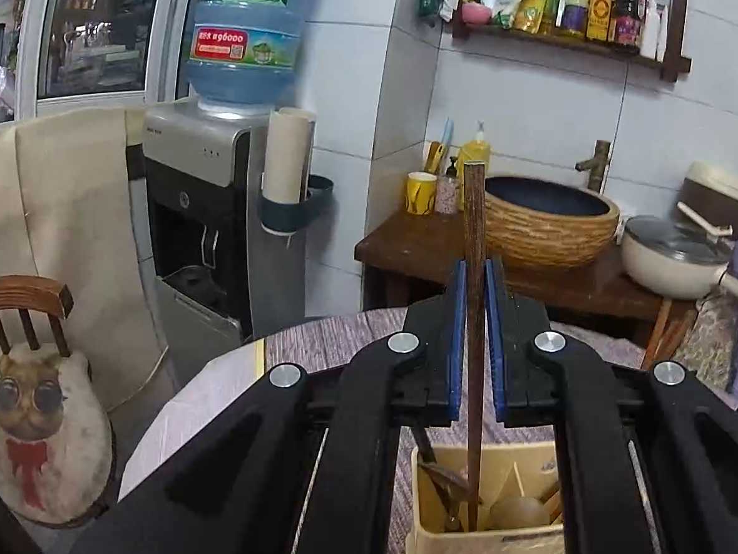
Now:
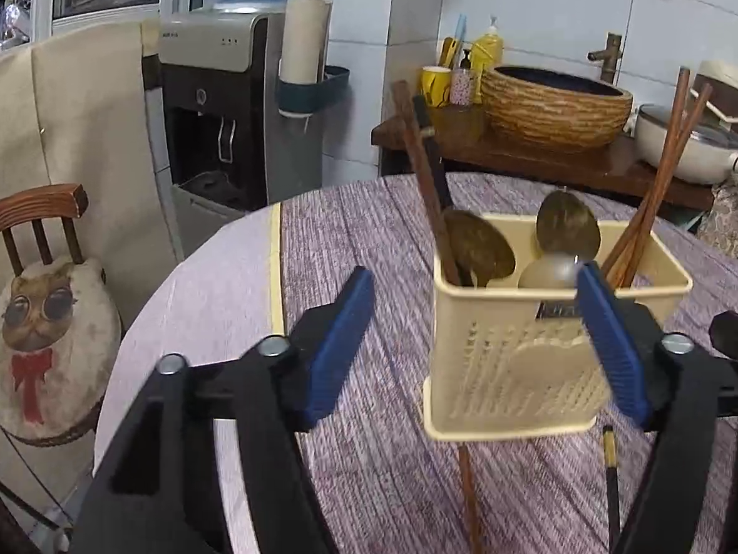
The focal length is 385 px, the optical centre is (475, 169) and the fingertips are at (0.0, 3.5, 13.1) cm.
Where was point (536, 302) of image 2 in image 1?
[499, 532]
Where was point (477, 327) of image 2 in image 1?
[450, 546]
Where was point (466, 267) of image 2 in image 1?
[442, 487]
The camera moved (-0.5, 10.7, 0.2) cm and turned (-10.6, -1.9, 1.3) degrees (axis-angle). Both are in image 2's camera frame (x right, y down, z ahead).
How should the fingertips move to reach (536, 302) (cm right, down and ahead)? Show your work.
In image 1: (499, 532)
Lens distortion: too large to triangulate
Depth ≈ 16.7 cm
Right of the camera ≈ 2.8 cm
Down from the camera ≈ 6.0 cm
From the fingertips = (right, down, depth) - fingertips = (2.8, 6.0, 16.7) - (0.0, 3.5, 13.1) = (2.8, 2.5, 3.6) cm
Between the fingers? no
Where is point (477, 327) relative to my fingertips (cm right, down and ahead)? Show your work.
In image 1: (450, 546)
Lens distortion: too large to triangulate
Depth ≈ 17.1 cm
Right of the camera ≈ 0.1 cm
Down from the camera ≈ 7.4 cm
From the fingertips = (right, down, depth) - fingertips = (0.1, 7.4, 17.1) - (0.0, 3.5, 13.1) = (0.1, 3.9, 4.0) cm
Between the fingers? no
